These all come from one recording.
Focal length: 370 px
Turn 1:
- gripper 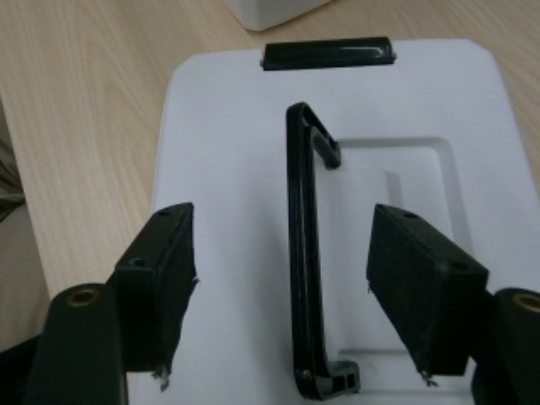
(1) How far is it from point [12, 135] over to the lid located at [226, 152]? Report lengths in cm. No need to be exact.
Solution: 15cm
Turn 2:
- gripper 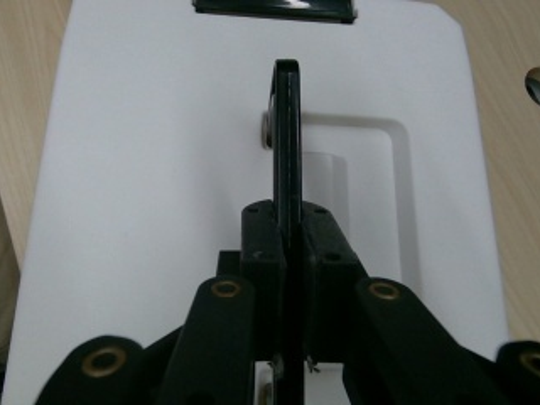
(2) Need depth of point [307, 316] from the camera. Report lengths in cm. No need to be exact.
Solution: 8cm
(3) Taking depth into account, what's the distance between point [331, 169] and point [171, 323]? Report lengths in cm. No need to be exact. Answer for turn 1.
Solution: 13cm
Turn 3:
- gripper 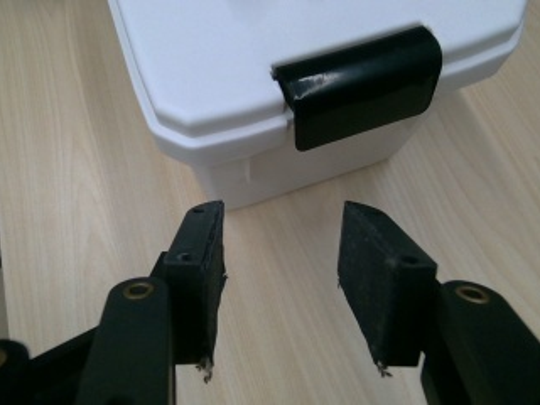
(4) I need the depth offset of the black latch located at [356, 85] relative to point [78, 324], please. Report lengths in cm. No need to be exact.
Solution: -10cm
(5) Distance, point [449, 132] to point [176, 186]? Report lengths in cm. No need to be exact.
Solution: 23cm
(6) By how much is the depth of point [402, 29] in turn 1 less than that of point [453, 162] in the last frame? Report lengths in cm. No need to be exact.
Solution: 7cm
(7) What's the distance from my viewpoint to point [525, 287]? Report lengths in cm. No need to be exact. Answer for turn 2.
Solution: 34cm
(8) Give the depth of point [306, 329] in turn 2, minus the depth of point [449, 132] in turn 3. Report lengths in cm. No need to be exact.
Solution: -23cm
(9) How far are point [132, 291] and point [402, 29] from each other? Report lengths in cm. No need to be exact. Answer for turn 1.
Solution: 24cm
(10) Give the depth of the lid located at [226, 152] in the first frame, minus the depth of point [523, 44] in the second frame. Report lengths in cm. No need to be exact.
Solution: -21cm
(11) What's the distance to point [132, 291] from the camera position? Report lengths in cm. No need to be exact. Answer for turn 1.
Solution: 7cm
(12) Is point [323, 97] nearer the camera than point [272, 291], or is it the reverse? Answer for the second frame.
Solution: Point [272, 291]
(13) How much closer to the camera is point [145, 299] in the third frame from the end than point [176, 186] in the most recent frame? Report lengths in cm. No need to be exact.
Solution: 22cm
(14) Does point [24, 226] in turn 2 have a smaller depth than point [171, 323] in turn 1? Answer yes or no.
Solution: No
